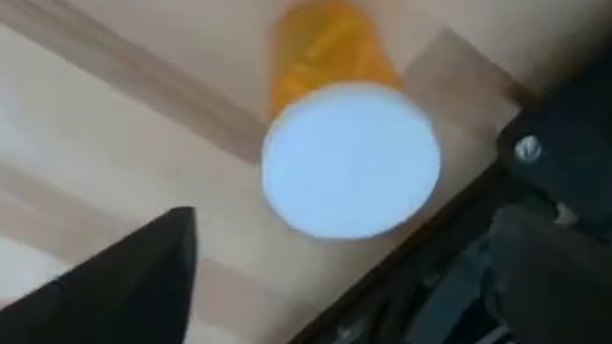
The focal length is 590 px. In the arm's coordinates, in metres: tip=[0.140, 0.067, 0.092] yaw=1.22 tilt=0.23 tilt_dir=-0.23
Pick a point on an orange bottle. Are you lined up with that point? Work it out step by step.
Orange bottle: pixel (338, 114)
Spot straight below the gripper: (331, 112)
Error right in the image ≈ 0.002 m
Error up in the image ≈ 0.000 m
Image right, in the arm's axes = (cos(yaw), sin(yaw)) = (cos(1.22), sin(1.22)) = (0.344, 0.939)
Image up, in the arm's axes = (-sin(yaw), cos(yaw)) = (-0.939, 0.344)
Move = error right × image right + error up × image up = 0.002 × (0.344, 0.939) + 0.000 × (-0.939, 0.344) = (0.001, 0.002) m
Target = tip + move = (0.140, 0.067) + (0.001, 0.002) = (0.141, 0.069) m
Length of the move = √(0.001² + 0.002²) = 0.002 m
Lined up (within 0.02 m)? 0.002 < 0.02, so yes
